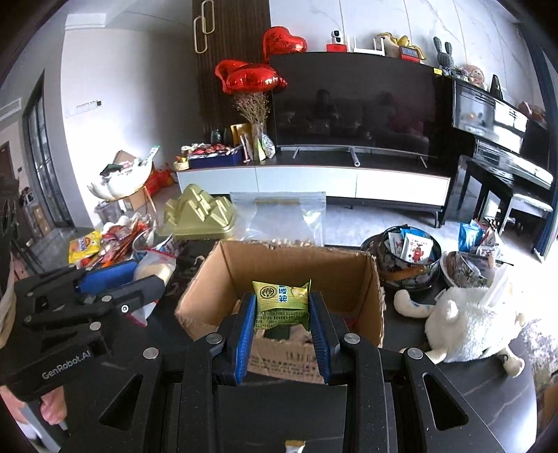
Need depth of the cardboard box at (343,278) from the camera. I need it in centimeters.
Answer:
Depth: 31.8 centimeters.
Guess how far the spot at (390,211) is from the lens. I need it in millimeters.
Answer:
Roughly 1462 millimeters.
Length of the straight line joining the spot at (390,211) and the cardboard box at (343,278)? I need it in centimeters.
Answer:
approx 137.8 centimeters
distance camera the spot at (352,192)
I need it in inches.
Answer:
Somewhere near 50.4 inches.
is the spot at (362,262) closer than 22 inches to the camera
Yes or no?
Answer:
Yes
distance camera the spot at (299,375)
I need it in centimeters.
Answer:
Roughly 25.3 centimeters from the viewpoint.
